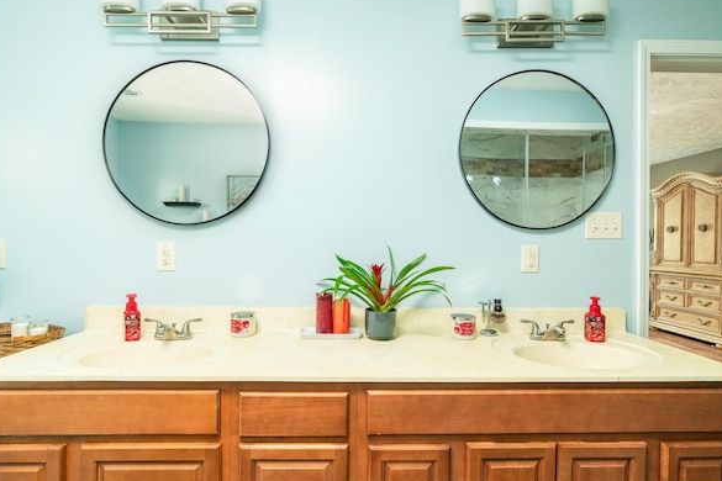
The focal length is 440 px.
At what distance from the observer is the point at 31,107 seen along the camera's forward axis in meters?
1.76

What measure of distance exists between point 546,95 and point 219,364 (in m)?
1.58

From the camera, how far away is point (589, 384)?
124 cm

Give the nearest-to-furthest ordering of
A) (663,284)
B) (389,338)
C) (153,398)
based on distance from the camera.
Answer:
(153,398), (389,338), (663,284)

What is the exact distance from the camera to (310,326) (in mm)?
1765

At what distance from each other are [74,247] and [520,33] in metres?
1.95

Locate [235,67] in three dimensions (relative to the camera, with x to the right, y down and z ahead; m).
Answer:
(-0.50, -0.69, 1.77)

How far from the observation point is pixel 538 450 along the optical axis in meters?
1.24

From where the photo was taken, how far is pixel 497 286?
1.79 metres

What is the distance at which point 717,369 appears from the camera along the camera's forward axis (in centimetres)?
128

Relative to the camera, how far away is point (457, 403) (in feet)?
4.04

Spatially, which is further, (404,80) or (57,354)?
(404,80)

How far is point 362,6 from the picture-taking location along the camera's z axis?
5.84 ft

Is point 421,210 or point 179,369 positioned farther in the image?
point 421,210

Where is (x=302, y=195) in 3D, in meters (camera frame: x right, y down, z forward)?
(-0.23, -0.18, 1.78)

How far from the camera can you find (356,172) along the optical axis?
1.79 m

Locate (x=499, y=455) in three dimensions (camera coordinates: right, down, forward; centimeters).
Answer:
(39, 60, 123)

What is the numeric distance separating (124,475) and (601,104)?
6.92 ft

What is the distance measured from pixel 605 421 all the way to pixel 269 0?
1.88 meters

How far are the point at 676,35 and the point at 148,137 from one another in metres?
2.15

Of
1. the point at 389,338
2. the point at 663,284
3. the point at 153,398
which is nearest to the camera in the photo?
the point at 153,398

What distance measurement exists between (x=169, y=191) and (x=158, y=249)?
0.77 ft

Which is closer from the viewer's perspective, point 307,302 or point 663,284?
point 307,302
